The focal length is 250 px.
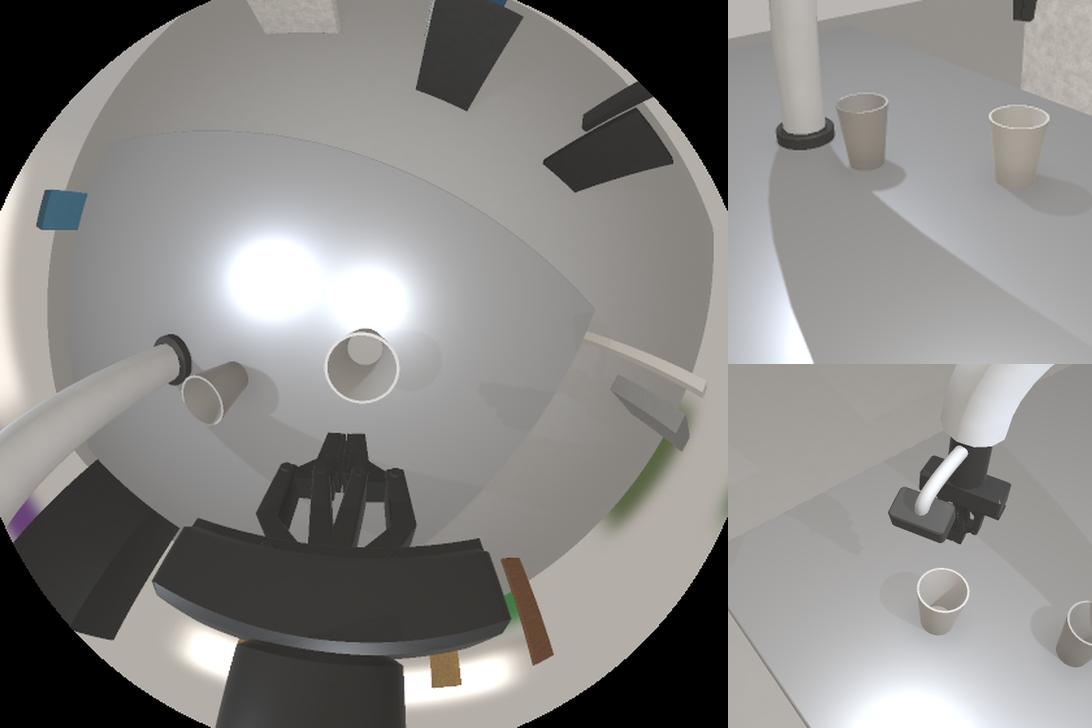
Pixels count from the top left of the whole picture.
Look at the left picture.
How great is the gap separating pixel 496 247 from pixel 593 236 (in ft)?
5.549

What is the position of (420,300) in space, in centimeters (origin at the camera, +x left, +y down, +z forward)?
(-7.3, -8.1, 30.3)

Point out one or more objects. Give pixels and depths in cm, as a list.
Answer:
- cup [361, 367]: 32.1 cm

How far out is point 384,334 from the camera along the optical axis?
0.319 m

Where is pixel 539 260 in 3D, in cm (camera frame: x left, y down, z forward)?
(-25.5, -15.1, 27.2)

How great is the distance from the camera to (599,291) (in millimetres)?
1084

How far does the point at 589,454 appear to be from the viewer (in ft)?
4.909

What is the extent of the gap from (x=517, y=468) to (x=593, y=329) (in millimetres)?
1184

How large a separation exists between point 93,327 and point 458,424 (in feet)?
2.763

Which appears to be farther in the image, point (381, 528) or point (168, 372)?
point (381, 528)

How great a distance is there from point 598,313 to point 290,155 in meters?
1.957

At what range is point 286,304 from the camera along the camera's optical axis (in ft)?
1.023

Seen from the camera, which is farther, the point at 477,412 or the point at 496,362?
the point at 477,412

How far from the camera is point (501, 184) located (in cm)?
96.0

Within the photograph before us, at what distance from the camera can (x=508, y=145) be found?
2.832 ft

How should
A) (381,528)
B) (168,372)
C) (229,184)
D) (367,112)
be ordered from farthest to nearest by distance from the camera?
(367,112) → (381,528) → (168,372) → (229,184)

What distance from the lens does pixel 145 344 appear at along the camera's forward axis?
13.39 inches

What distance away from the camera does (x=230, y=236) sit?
282mm
